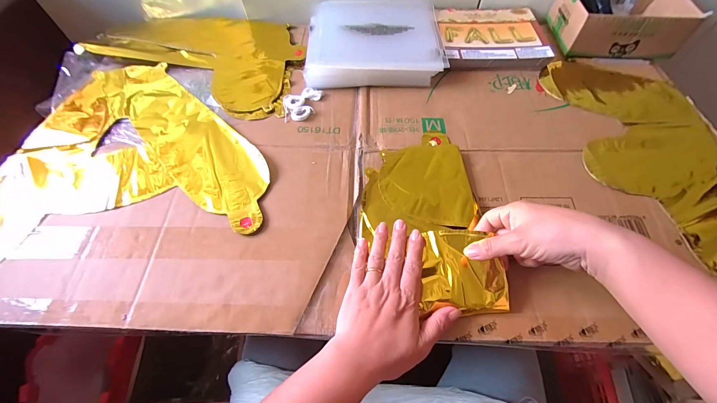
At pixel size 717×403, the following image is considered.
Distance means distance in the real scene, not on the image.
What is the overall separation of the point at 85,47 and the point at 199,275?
543 millimetres

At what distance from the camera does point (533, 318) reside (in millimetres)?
334

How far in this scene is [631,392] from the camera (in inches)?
19.33

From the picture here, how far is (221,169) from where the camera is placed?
1.435ft

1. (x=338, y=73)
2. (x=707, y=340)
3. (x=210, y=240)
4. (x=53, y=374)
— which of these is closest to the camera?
(x=707, y=340)

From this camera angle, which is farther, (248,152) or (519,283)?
(248,152)

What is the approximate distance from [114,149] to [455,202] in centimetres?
49.8

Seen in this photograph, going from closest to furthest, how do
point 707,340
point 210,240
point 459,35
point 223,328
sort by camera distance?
point 707,340
point 223,328
point 210,240
point 459,35

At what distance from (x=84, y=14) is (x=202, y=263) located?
0.81m

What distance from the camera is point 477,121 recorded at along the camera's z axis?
1.563 ft

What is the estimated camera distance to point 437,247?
0.35 metres

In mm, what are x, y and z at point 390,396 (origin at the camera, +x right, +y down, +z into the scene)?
(47, 286, 459)

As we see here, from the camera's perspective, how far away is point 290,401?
0.25 meters

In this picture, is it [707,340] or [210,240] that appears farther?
[210,240]

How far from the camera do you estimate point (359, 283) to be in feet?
1.11

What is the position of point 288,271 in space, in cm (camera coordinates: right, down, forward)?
(-8.1, 8.0, 36.1)

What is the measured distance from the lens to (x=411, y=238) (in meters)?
0.36

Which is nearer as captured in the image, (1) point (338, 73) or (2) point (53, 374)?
(1) point (338, 73)

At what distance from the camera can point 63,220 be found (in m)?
0.41

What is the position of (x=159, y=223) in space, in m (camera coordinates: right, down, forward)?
(-0.254, 0.028, 0.399)

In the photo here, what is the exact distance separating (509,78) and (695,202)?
1.005 ft

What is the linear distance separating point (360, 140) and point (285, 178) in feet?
0.41

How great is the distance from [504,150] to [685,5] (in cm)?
43.7
